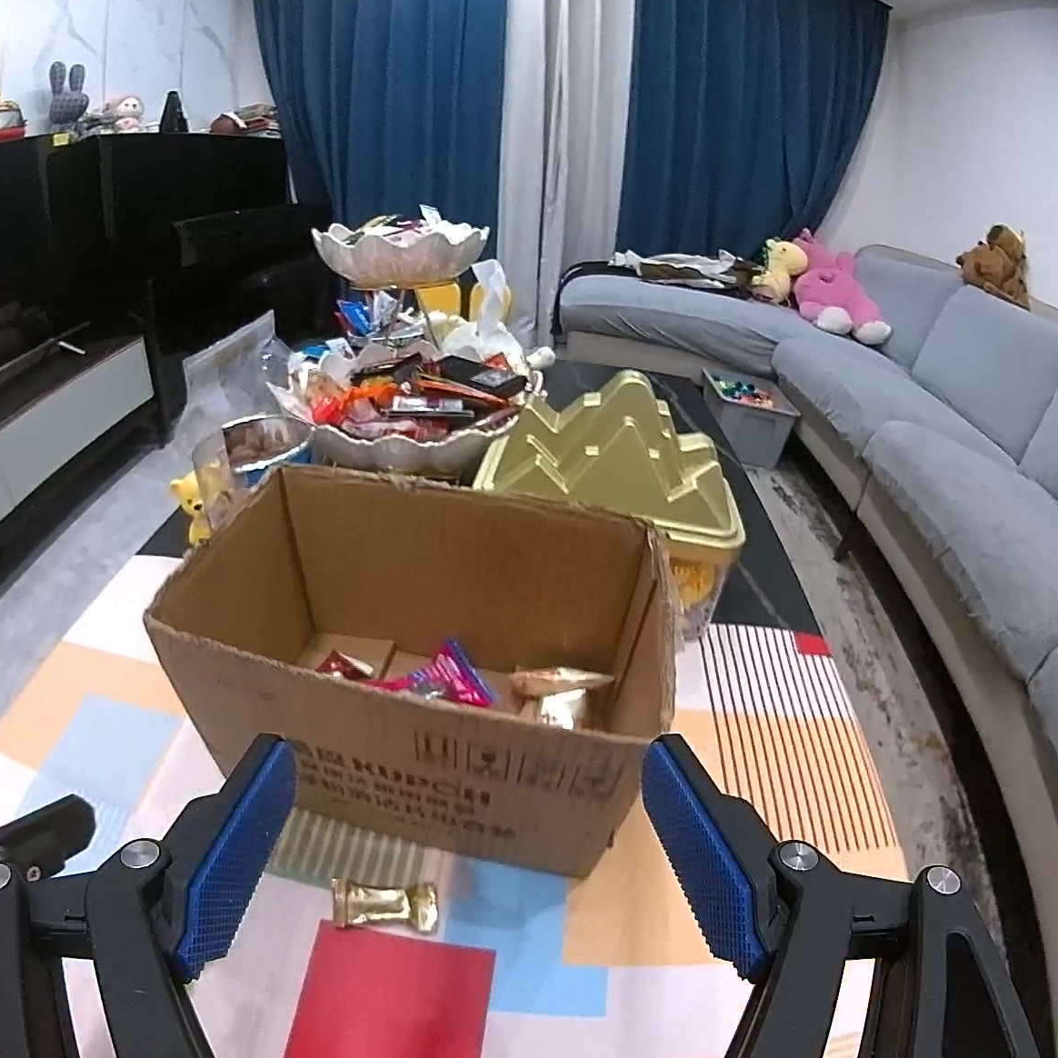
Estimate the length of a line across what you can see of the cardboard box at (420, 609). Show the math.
Actual span ≈ 19.8 cm
Edge pixels: (373, 828), (447, 486)
Span in the image = sqrt((447 - 373)^2 + (828 - 486)^2) = 350 px
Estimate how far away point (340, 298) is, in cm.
236.4
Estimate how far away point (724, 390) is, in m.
1.585
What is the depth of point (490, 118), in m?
1.819
